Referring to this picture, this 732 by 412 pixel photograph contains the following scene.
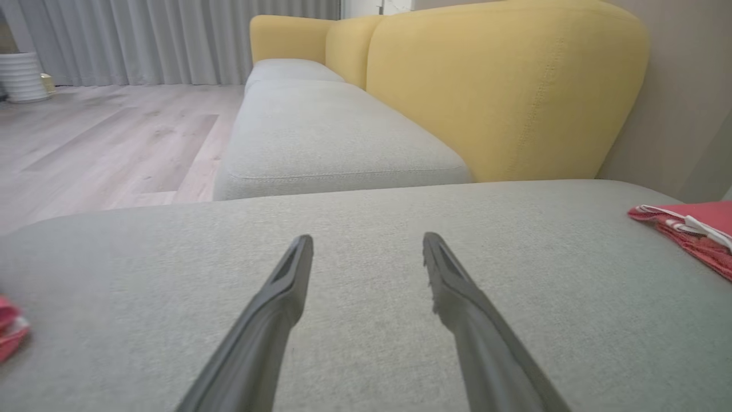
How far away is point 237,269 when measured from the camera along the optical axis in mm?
249

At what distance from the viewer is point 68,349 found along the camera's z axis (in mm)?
178

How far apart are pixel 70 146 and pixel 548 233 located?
213.3 cm

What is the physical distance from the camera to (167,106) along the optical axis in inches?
87.01

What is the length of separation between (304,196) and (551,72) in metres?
0.52

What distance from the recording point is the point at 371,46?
4.477 feet

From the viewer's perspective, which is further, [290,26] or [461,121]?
[290,26]

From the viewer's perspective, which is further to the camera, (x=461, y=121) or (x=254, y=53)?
(x=254, y=53)

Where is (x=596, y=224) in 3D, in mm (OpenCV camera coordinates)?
(302, 8, 356)

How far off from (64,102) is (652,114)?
360.9 cm

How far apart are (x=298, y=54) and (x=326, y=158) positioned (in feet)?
7.76

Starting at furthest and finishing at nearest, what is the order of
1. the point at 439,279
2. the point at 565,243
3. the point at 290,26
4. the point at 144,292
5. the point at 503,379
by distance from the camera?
the point at 290,26 > the point at 565,243 > the point at 144,292 > the point at 439,279 > the point at 503,379

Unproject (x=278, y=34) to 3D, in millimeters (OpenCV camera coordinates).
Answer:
(-755, -1586, 2356)

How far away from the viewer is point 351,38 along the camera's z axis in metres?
1.63

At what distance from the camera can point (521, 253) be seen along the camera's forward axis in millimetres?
290

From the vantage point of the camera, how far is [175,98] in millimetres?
2466

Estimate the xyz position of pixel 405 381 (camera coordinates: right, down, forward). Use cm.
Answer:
(2.5, 10.5, 17.7)

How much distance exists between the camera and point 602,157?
2.180 feet

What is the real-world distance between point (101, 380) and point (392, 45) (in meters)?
1.29

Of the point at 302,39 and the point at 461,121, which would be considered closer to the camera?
the point at 461,121

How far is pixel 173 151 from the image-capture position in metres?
1.44

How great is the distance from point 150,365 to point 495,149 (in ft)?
2.28

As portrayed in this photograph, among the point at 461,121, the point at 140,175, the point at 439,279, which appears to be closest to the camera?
the point at 439,279
